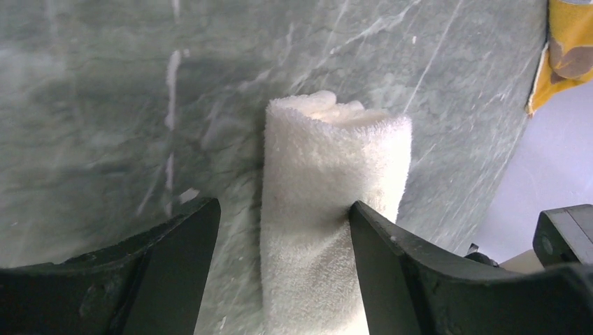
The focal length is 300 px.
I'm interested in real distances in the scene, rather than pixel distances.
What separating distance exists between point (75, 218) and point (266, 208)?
83 mm

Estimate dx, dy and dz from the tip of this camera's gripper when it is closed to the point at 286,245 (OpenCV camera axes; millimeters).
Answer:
(1, 23, 12)

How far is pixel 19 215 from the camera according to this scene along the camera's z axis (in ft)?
0.334

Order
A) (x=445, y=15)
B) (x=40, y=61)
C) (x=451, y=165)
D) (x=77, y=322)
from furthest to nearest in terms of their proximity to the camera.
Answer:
(x=451, y=165) > (x=445, y=15) > (x=40, y=61) > (x=77, y=322)

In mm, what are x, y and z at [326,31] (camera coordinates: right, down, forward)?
(16, -71, 155)

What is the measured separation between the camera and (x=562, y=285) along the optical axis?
36mm

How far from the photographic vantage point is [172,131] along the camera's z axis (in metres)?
0.124

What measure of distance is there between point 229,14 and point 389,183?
0.107 meters

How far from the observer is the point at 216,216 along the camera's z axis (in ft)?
0.484

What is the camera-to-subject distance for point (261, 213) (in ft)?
0.581

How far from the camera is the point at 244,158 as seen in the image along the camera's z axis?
154 millimetres

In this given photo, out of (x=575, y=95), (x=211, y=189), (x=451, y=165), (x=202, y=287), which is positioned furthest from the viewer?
(x=575, y=95)

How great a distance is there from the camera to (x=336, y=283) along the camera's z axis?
170mm

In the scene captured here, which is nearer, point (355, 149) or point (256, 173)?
point (355, 149)

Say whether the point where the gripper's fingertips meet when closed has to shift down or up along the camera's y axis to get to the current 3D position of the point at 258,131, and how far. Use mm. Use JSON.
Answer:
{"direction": "up", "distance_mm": 37}

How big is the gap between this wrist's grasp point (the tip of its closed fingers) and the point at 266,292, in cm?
6.9

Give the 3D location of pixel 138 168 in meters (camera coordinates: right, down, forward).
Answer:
(-0.064, 0.000, 0.121)

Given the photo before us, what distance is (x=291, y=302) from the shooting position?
0.176 metres

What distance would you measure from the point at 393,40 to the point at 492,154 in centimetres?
34.7

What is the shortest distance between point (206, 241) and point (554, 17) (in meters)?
0.455

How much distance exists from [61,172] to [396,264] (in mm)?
115

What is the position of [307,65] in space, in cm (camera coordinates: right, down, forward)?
(0.6, -5.3, 15.6)

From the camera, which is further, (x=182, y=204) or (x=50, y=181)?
(x=182, y=204)

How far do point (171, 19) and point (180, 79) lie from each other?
22 millimetres

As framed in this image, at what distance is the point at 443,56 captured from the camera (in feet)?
0.788

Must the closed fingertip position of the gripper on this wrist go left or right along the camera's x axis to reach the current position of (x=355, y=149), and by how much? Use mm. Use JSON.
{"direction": "right", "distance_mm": 33}

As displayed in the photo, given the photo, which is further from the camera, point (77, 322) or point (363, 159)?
point (363, 159)
